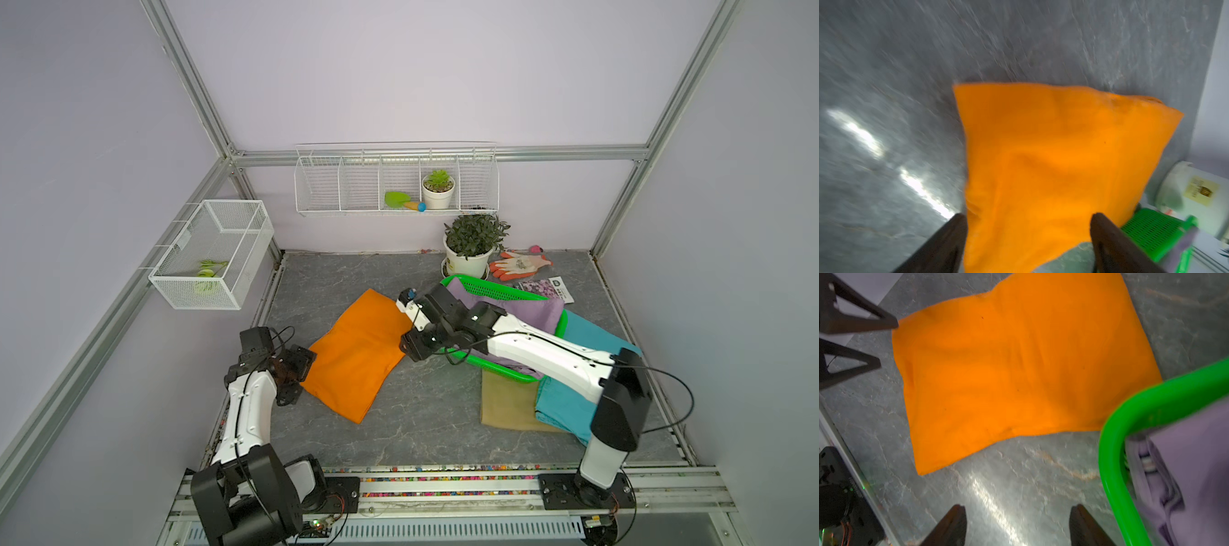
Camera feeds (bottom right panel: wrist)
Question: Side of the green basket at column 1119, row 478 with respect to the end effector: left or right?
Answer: I'm going with right.

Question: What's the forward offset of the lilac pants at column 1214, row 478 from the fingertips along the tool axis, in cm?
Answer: About 4.7cm, forward only.

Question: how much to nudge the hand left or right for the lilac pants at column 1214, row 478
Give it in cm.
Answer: I'd say 15.6cm to the right.

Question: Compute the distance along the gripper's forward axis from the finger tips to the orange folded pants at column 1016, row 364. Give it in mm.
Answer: Roughly 205mm ahead of the tips.

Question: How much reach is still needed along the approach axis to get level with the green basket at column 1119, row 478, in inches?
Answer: 1.9in more.

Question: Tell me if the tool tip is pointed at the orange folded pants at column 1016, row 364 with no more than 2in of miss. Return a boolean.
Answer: true

